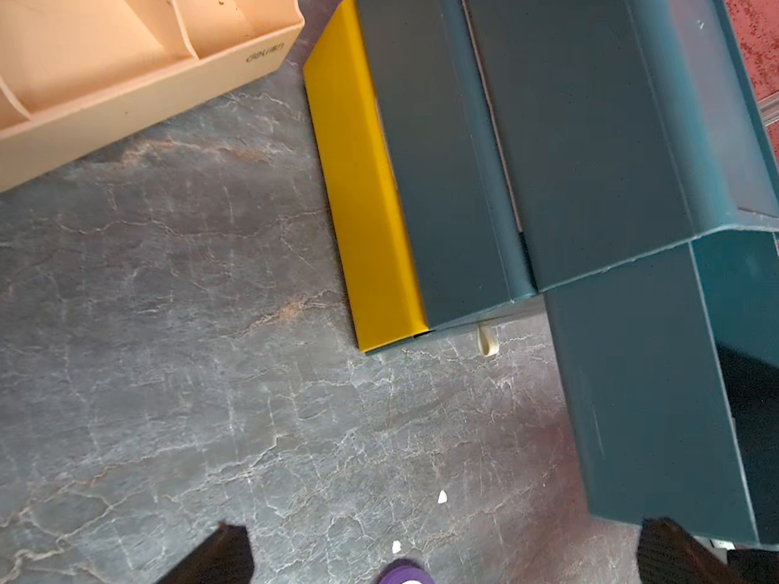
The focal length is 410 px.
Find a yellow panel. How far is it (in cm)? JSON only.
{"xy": [366, 200], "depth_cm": 25.3}
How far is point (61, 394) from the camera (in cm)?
18.3
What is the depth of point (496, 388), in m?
0.374
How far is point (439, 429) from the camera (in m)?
0.319
